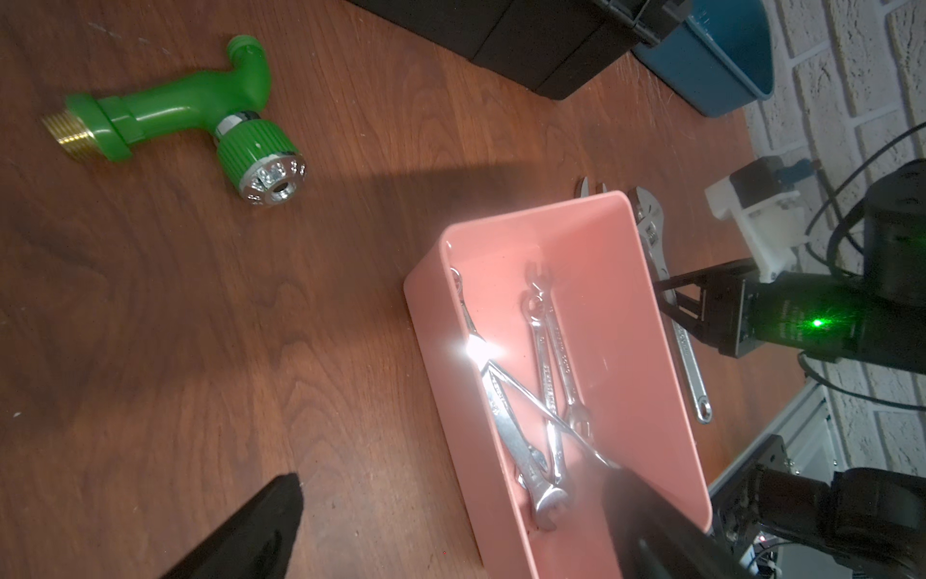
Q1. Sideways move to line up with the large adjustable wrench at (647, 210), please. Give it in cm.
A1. 21.9 cm to the right

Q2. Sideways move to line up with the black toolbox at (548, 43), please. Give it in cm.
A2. 7.2 cm to the right

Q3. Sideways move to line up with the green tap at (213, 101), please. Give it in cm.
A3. 12.6 cm to the left

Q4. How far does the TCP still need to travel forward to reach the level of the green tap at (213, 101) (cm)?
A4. about 12.8 cm

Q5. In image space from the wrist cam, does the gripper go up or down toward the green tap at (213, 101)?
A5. up

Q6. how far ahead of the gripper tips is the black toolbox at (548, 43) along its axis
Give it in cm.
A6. about 25.0 cm

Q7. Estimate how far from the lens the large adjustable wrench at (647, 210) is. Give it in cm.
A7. about 37.2 cm

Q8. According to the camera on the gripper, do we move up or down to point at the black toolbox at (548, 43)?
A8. up

